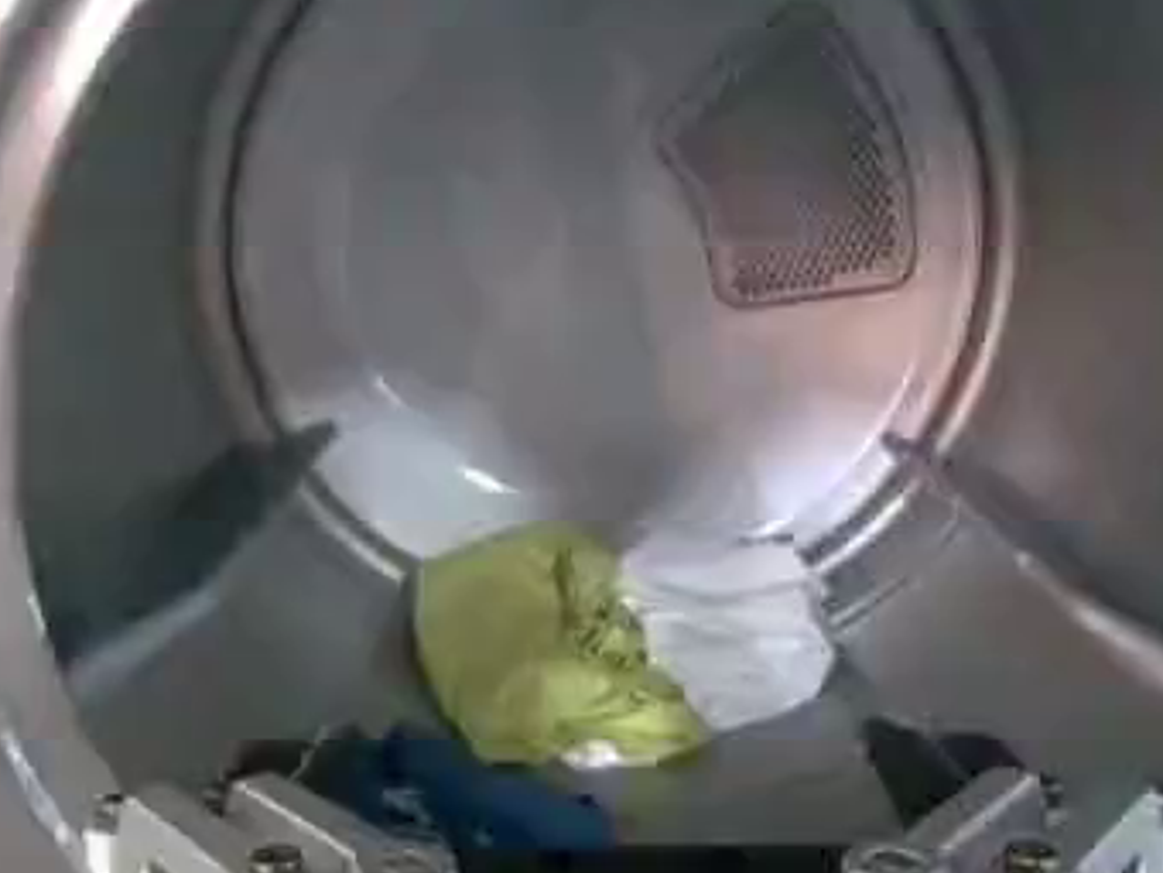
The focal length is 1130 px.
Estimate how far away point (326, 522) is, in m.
0.085
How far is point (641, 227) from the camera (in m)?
0.086
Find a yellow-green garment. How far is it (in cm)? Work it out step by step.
Pixel: (542, 679)
Opposite edges: (449, 714), (633, 617)
Apparent span = √((633 - 449)² + (714 - 617)²) = 208 px
Physical span ≈ 1.4 cm
Distance from the camera = focal length · physical span / apparent span = 1130 · 1.4 / 208 = 7.6 cm
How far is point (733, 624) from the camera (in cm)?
7.8
